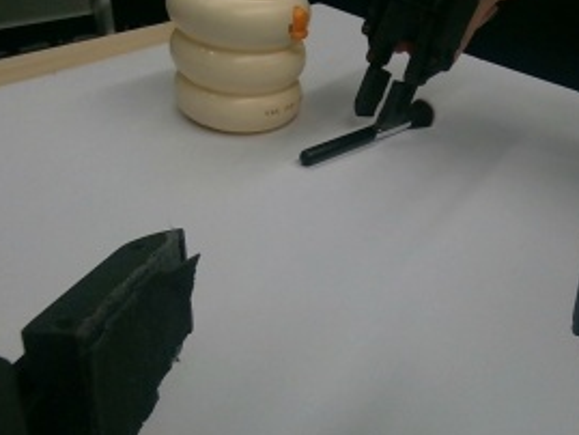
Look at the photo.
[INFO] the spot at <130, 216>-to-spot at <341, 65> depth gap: 20.5 cm
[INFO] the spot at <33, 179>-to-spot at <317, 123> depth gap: 8.7 cm
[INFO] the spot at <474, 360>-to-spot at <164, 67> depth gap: 22.0 cm
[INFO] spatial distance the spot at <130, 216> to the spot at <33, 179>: 7.1 cm
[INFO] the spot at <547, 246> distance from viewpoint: 30.0 cm
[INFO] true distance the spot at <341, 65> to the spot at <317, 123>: 13.2 cm
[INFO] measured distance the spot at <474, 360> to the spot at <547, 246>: 12.1 cm
